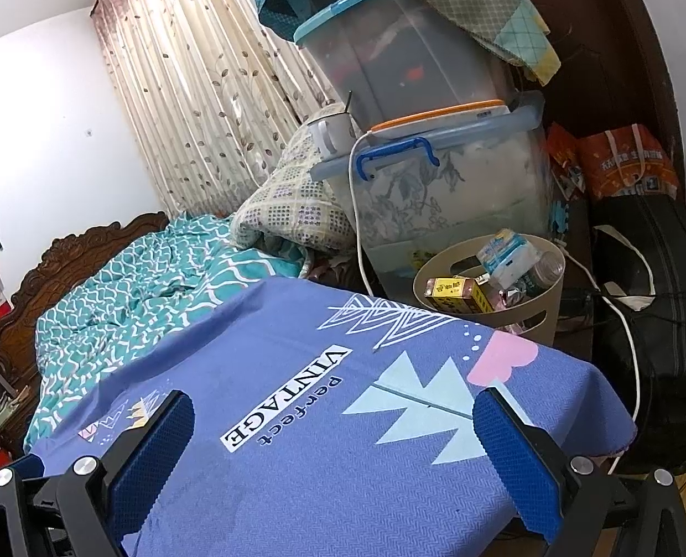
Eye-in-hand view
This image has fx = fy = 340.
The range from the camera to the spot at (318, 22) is 21 inches.
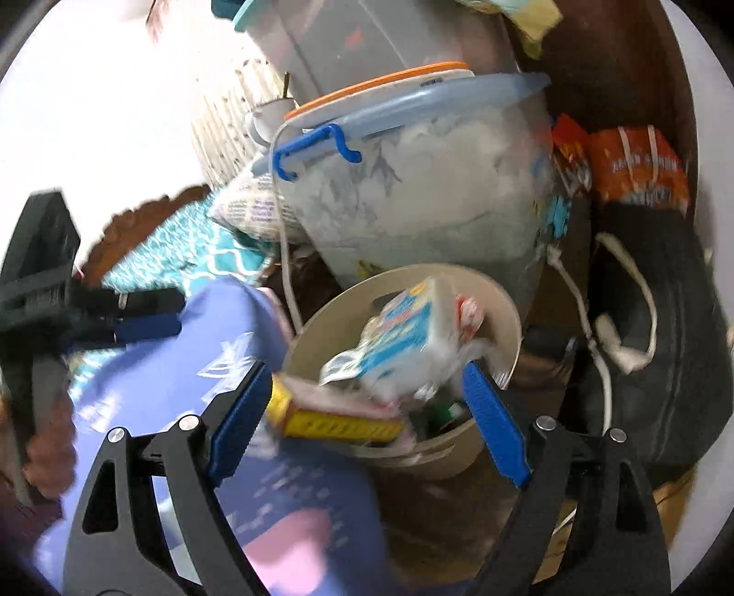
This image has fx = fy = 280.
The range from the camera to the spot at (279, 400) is 7 inches.
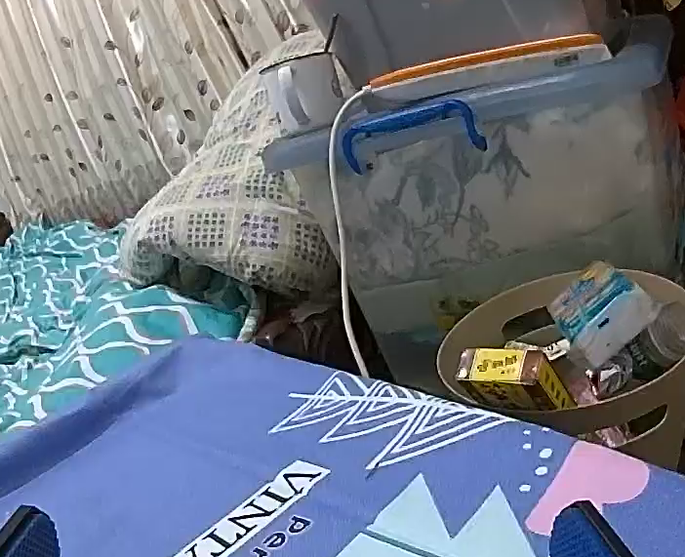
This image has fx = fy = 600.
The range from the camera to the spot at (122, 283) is 44 inches.
